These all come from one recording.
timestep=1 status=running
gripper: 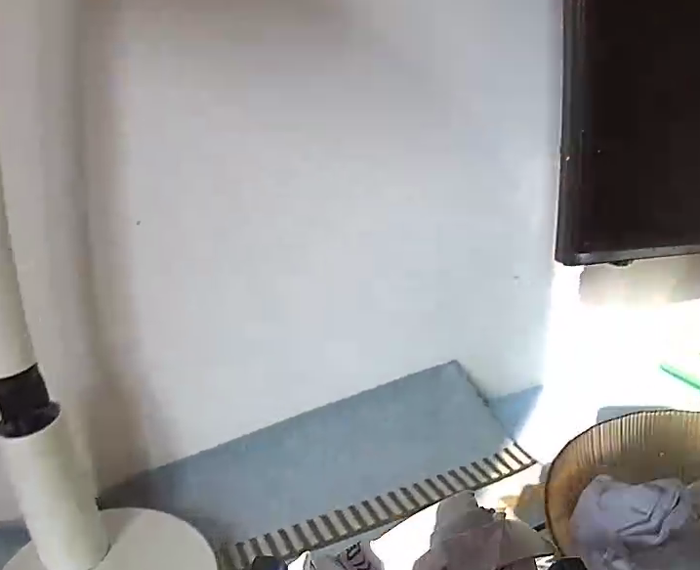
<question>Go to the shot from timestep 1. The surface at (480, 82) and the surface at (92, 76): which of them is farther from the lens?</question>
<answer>surface at (480, 82)</answer>
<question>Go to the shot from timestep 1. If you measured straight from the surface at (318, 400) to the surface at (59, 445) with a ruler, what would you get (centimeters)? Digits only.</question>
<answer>21.3</answer>
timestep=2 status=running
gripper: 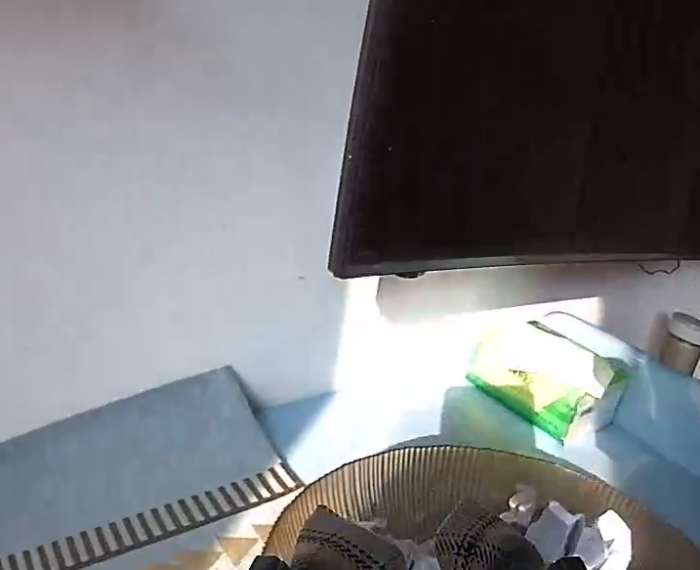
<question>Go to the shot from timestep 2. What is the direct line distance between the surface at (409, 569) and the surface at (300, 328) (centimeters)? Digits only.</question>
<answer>38.2</answer>
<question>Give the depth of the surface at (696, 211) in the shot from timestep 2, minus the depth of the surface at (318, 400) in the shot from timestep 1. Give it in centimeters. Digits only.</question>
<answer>18.2</answer>
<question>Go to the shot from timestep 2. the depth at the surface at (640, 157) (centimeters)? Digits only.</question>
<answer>52.4</answer>
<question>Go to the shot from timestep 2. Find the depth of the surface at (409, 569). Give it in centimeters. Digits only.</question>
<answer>12.5</answer>
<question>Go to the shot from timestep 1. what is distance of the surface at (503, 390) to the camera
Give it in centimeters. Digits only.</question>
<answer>54.2</answer>
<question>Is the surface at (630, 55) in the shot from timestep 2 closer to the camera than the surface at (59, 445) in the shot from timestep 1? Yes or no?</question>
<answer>No.</answer>
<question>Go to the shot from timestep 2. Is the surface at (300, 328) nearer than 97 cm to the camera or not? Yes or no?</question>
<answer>Yes.</answer>
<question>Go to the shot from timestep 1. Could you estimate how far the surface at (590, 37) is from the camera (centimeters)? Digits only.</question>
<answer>35.2</answer>
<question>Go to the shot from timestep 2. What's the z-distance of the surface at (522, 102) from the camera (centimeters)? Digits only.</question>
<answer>40.1</answer>
